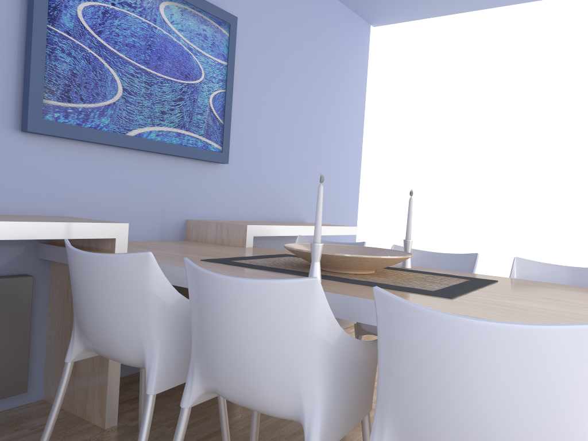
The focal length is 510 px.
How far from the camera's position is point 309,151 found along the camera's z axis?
403 centimetres

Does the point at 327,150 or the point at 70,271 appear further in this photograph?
the point at 327,150

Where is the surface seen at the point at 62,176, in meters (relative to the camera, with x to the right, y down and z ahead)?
(-1.06, -0.20, 2.33)

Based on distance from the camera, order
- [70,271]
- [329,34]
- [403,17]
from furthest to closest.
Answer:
[403,17], [329,34], [70,271]

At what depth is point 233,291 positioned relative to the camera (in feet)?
4.04

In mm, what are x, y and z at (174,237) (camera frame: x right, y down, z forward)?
(-686, 97, 2919)

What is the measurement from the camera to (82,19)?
2.29m

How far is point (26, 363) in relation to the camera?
2.17 metres

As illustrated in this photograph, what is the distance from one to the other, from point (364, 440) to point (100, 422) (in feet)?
3.89

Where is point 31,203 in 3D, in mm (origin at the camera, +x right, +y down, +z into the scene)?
(-1146, -74, 2225)

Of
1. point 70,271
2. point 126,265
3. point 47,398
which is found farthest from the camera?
point 47,398

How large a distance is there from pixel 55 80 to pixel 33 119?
206mm

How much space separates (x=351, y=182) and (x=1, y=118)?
308 centimetres

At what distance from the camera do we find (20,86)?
2.15 meters

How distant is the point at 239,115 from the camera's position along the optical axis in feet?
10.9

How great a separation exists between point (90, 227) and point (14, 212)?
465mm

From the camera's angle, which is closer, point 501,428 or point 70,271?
point 501,428

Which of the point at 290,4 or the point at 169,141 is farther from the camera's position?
the point at 290,4

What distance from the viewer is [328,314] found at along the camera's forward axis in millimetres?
1206

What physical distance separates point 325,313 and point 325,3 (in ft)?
11.4

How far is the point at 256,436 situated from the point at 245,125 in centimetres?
214

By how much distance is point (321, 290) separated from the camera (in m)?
1.18

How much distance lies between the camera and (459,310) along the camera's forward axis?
1268 millimetres
